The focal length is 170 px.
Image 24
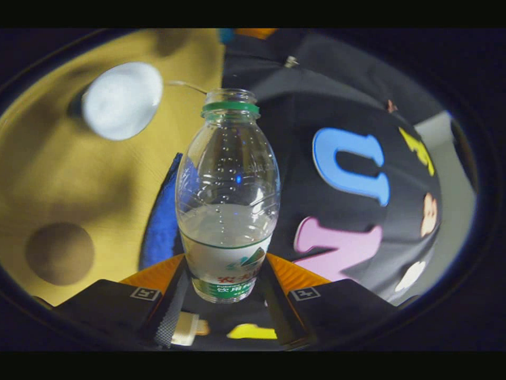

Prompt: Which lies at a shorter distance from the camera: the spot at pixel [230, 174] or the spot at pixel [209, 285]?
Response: The spot at pixel [230, 174].

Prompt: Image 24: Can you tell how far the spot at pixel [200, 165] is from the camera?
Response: 8.7 cm.

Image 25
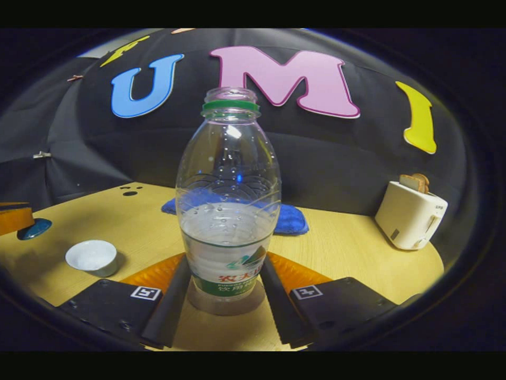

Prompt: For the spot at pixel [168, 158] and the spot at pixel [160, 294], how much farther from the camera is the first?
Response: 49.6 cm.

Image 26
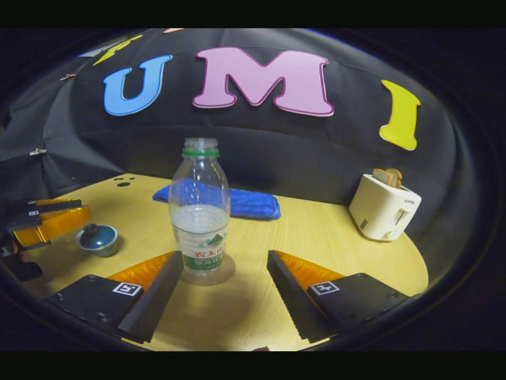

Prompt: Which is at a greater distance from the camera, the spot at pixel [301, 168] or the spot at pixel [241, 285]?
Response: The spot at pixel [301, 168].

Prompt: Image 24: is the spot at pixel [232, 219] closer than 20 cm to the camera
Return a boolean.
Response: True

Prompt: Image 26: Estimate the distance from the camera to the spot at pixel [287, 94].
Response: 43.7 cm.

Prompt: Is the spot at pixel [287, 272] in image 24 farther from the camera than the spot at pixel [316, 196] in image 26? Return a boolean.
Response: False

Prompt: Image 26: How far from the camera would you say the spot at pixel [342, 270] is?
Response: 27.9 cm.

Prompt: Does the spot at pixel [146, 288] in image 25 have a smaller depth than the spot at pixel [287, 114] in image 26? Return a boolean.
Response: True

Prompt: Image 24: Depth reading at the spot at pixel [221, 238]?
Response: 9.1 cm.

